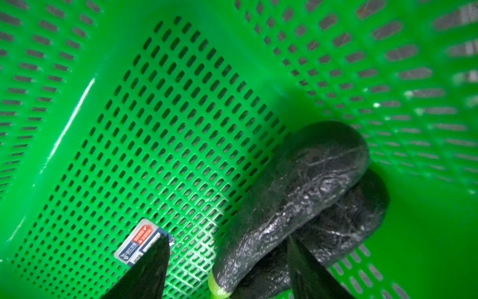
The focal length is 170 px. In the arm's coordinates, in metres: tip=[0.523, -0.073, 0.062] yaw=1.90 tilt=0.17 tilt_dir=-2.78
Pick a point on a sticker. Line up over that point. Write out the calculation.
Sticker: at (147, 233)
Spot straight below the gripper: (231, 201)
Error right in the picture ≈ -0.073 m
Error up in the picture ≈ -0.030 m
Picture right, in the arm's axes = (cos(yaw), sin(yaw)) = (cos(1.90), sin(1.90)) = (-0.323, 0.946)
Picture up, in the arm's axes = (-sin(yaw), cos(yaw)) = (-0.946, -0.323)
Move = error right · picture right + error up · picture up = -0.073 · (-0.323, 0.946) + (-0.030) · (-0.946, -0.323) = (0.052, -0.059) m
Goal = tip + move = (0.523, -0.073) + (0.052, -0.059) = (0.575, -0.132) m
Distance to move = √(0.052² + (-0.059)²) = 0.079 m
Lined up to begin with (within 0.02 m)? 0.079 ≥ 0.02, so no
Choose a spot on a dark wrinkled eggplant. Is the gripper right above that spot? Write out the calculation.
Dark wrinkled eggplant: at (319, 163)
Spot straight below the gripper: (231, 201)
Error right in the picture ≈ 0.045 m
Error up in the picture ≈ 0.045 m
Picture right, in the arm's axes = (cos(yaw), sin(yaw)) = (cos(1.90), sin(1.90)) = (-0.323, 0.946)
Picture up, in the arm's axes = (-sin(yaw), cos(yaw)) = (-0.946, -0.323)
Move = error right · picture right + error up · picture up = 0.045 · (-0.323, 0.946) + 0.045 · (-0.946, -0.323) = (-0.057, 0.028) m
Goal = tip + move = (0.523, -0.073) + (-0.057, 0.028) = (0.466, -0.045) m
Distance to move = √((-0.057)² + 0.028²) = 0.064 m
Lined up (within 0.02 m)? 0.064 ≥ 0.02, so no
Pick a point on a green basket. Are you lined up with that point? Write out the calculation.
Green basket: at (153, 99)
Spot straight below the gripper: (231, 201)
Error right in the picture ≈ -0.052 m
Error up in the picture ≈ 0.074 m
Picture right, in the arm's axes = (cos(yaw), sin(yaw)) = (cos(1.90), sin(1.90)) = (-0.323, 0.946)
Picture up, in the arm's axes = (-sin(yaw), cos(yaw)) = (-0.946, -0.323)
Move = error right · picture right + error up · picture up = -0.052 · (-0.323, 0.946) + 0.074 · (-0.946, -0.323) = (-0.053, -0.073) m
Goal = tip + move = (0.523, -0.073) + (-0.053, -0.073) = (0.470, -0.146) m
Distance to move = √((-0.053)² + (-0.073)²) = 0.090 m
Lined up (within 0.02 m)? 0.090 ≥ 0.02, so no
